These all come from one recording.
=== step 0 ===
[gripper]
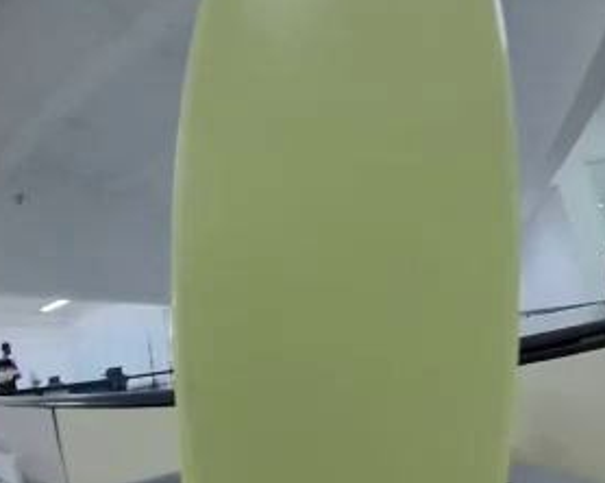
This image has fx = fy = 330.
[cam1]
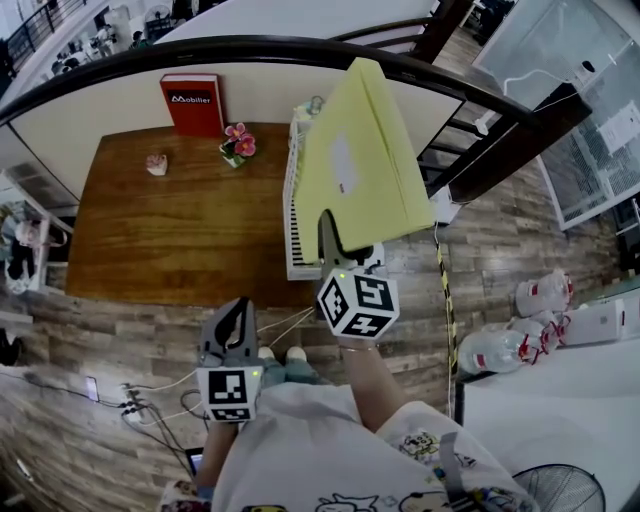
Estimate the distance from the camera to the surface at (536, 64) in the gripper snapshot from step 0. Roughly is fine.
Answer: 6 feet.
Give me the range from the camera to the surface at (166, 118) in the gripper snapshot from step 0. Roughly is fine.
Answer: 11 feet.
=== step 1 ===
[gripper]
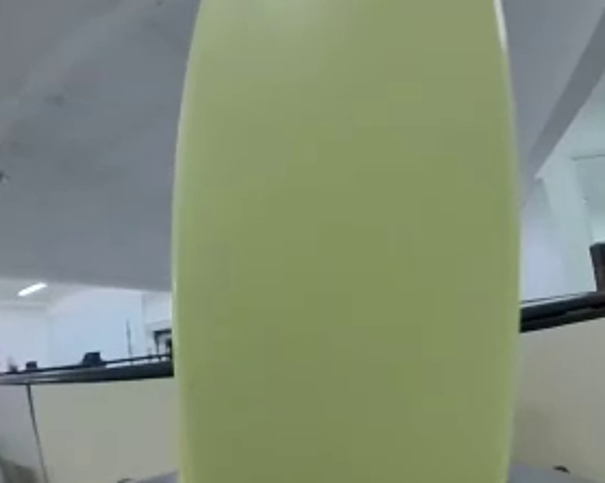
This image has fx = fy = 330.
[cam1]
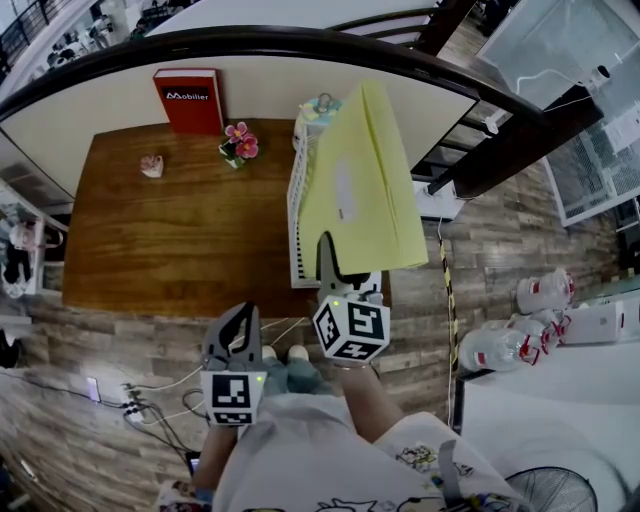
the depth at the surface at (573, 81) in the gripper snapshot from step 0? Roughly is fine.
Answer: 5 feet.
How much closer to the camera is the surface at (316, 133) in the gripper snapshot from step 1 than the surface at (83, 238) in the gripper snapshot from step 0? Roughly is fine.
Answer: 13 feet.
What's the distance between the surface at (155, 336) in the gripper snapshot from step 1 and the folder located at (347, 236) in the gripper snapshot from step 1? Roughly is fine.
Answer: 18 feet.
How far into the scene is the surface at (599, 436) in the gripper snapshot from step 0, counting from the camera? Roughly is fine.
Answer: 1 foot.
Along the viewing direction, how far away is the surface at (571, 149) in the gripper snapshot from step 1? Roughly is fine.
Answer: 8 feet.
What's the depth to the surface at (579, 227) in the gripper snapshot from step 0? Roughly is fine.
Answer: 8 feet.
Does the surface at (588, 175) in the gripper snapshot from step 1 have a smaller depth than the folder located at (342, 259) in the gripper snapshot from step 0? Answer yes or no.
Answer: No.
